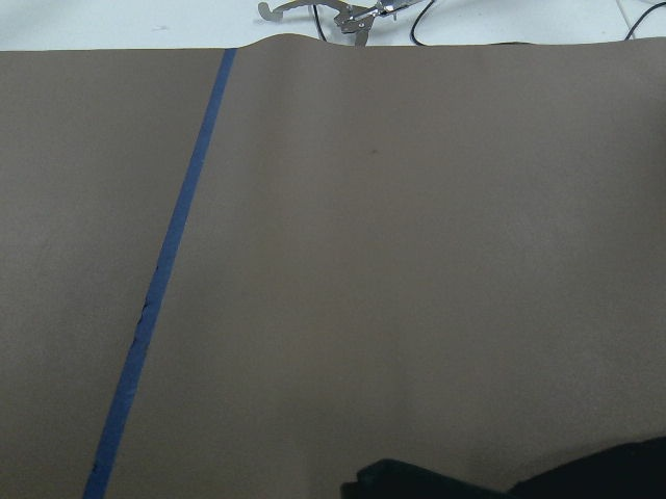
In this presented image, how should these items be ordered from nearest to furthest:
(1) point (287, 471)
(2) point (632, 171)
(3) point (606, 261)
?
(1) point (287, 471) → (3) point (606, 261) → (2) point (632, 171)

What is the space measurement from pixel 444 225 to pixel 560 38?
1.297 feet

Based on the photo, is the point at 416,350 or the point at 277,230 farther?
the point at 277,230

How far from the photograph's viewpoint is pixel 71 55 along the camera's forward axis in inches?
16.03

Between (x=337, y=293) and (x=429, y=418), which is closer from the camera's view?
(x=429, y=418)

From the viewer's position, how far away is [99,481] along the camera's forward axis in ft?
0.729

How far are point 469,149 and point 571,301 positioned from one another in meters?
0.120

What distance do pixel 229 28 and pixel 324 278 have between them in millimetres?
447

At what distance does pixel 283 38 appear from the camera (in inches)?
15.31

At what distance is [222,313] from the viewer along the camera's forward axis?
266mm

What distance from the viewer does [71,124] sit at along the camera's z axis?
36.0 centimetres

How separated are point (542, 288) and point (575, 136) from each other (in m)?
0.123

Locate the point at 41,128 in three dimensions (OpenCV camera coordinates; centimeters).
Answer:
(-21.9, -9.3, 36.0)

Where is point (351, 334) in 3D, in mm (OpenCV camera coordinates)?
(9, 43, 255)

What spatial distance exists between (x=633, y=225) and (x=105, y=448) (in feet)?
1.008

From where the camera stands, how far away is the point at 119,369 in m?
0.252

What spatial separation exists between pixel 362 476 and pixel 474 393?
66 mm

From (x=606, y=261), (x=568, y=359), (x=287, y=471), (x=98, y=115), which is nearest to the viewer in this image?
(x=287, y=471)

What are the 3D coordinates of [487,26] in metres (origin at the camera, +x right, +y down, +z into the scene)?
(0.181, -0.266, 0.569)

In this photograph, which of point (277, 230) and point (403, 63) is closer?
point (277, 230)

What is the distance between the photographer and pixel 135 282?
28.0 centimetres

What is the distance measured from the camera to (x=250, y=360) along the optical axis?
0.250 metres

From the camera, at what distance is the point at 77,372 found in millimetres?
252
